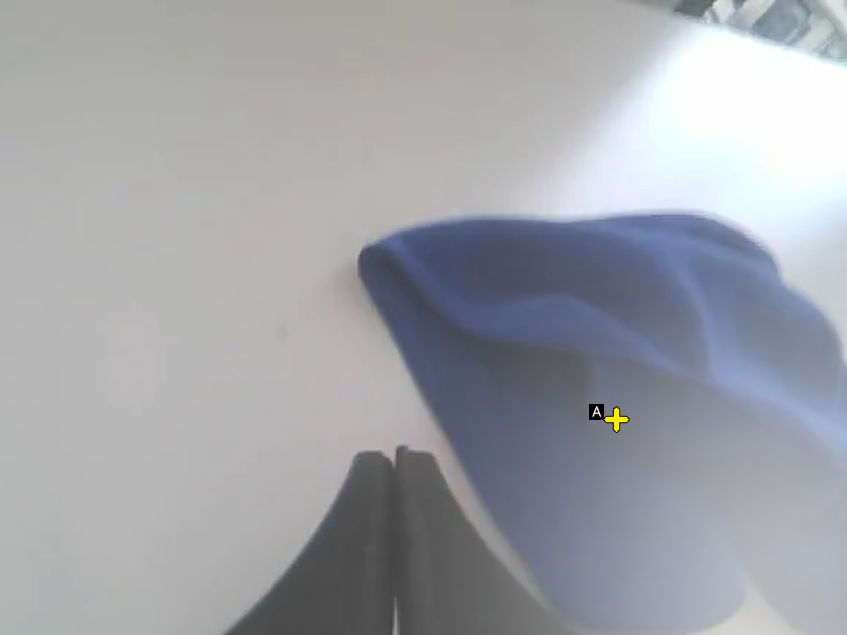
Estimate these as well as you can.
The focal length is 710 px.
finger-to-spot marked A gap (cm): 17
